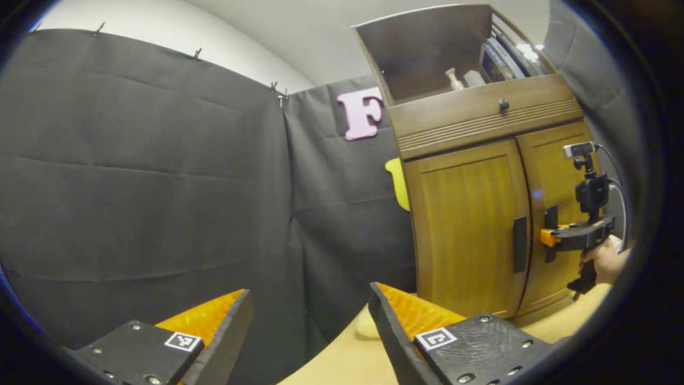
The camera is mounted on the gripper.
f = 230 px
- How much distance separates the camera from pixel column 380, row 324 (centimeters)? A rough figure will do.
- about 10cm
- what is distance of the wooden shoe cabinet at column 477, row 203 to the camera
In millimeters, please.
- about 344mm
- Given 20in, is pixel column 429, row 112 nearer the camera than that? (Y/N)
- Y
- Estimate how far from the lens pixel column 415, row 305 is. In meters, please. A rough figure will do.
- about 0.10m
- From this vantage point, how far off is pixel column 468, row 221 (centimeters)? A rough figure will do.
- about 35cm
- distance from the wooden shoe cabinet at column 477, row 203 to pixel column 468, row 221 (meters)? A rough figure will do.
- about 0.04m
